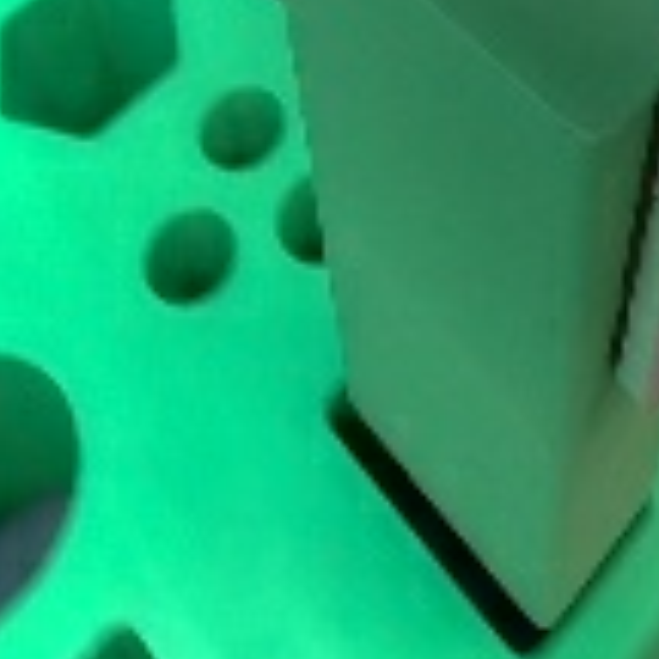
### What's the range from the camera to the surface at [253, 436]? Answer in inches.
8.2in

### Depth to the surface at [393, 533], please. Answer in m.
0.192m

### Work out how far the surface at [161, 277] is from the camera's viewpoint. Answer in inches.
9.5in

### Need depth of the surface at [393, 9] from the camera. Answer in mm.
119mm

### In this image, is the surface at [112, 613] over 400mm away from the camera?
no

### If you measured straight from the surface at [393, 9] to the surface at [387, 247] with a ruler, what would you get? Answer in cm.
3.8cm

